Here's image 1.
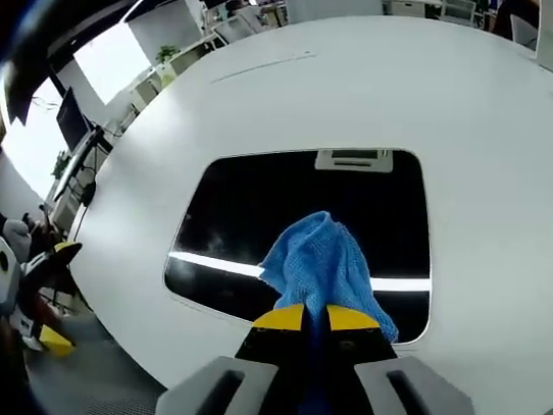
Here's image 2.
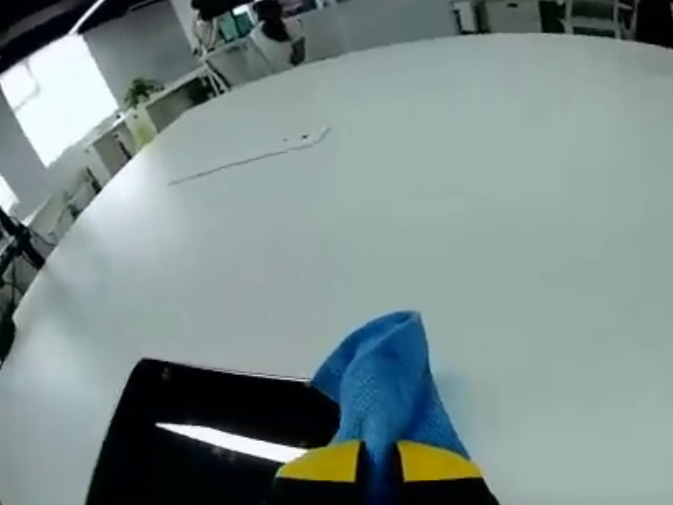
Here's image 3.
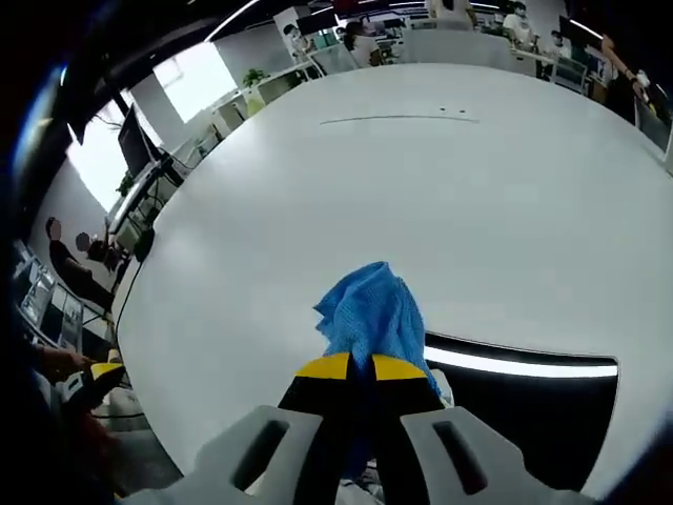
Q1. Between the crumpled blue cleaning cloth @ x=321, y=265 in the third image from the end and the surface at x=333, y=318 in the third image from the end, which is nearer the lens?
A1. the surface at x=333, y=318 in the third image from the end

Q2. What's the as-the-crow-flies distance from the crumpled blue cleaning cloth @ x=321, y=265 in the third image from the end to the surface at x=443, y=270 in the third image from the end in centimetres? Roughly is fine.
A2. 9 centimetres

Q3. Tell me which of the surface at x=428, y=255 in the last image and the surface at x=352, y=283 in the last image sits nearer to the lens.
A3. the surface at x=352, y=283 in the last image

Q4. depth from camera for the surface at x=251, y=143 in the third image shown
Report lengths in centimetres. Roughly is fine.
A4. 48 centimetres

